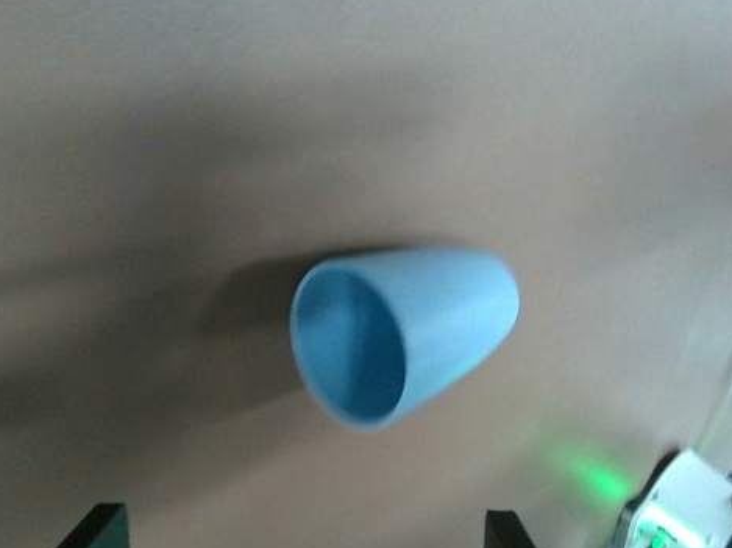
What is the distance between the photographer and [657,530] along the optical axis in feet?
2.66

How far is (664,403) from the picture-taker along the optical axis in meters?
0.73

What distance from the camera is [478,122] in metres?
0.33

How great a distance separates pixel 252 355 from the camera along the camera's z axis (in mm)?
283

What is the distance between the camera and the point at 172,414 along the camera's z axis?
264 millimetres

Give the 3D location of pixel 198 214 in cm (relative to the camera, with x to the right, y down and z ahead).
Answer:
(-6.7, -2.3, 24.0)

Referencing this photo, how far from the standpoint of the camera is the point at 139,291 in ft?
0.77

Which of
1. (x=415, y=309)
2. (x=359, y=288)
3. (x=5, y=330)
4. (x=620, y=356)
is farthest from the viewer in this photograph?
(x=620, y=356)

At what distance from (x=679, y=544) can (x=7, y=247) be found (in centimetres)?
88.0

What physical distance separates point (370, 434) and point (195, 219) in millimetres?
189

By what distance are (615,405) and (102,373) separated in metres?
0.54

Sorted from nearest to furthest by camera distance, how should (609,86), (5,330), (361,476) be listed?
(5,330) < (361,476) < (609,86)

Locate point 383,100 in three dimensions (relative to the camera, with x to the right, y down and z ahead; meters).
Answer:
(0.008, -0.079, 0.282)

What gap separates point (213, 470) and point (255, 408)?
3.7 centimetres

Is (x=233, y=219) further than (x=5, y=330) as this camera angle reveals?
Yes

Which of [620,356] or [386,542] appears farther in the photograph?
[620,356]

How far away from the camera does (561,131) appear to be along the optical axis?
0.38 m

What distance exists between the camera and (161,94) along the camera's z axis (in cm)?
21.5

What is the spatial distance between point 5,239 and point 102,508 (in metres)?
0.10

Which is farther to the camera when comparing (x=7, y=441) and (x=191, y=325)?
(x=191, y=325)

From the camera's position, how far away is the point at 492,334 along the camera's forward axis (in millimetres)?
297

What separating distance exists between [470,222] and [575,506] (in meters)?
0.45

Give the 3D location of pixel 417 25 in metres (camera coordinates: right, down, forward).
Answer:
(0.023, -0.111, 0.281)
